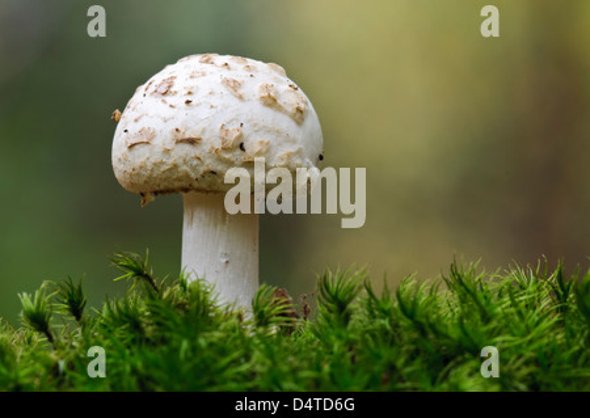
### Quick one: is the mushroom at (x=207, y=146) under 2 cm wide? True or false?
False.

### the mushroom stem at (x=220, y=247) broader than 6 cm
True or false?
False.

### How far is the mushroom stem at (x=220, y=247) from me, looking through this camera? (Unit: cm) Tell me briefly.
Roughly 27 cm.

